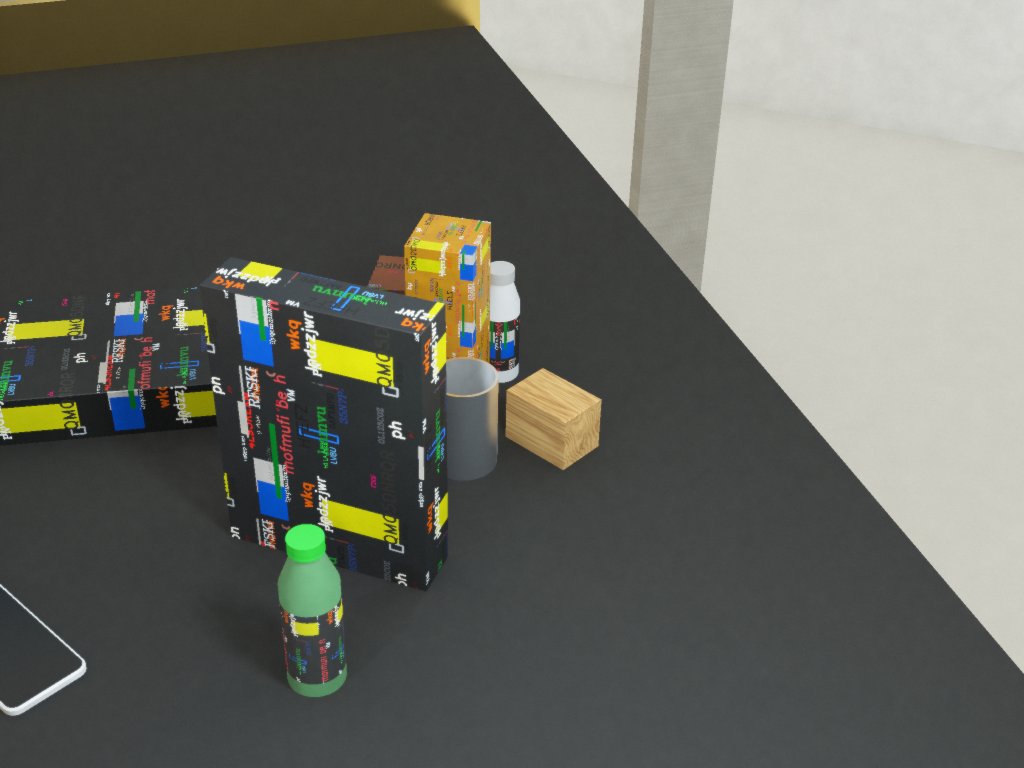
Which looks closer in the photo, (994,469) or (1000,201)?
(994,469)

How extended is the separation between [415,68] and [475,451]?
1039 mm

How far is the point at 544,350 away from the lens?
1.569m

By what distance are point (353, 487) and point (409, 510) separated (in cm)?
5.4

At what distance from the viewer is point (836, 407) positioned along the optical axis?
300.0 centimetres

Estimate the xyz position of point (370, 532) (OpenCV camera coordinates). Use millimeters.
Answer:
(-125, 132, 1232)

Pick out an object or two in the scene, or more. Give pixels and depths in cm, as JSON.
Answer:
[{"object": "bottle", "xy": [311, 615], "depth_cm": 109.1}, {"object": "block", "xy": [553, 418], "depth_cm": 136.8}]

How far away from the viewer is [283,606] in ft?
3.602

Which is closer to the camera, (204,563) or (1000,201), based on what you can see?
(204,563)

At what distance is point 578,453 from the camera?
4.598ft

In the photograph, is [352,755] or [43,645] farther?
[43,645]

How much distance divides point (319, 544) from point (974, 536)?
1909 mm

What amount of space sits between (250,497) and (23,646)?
9.03 inches

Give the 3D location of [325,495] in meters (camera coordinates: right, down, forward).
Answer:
(-0.165, 0.098, 1.226)

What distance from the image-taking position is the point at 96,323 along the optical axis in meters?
1.496

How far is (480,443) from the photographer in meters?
1.357

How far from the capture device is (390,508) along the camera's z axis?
47.48 inches

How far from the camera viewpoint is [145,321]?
1501 millimetres
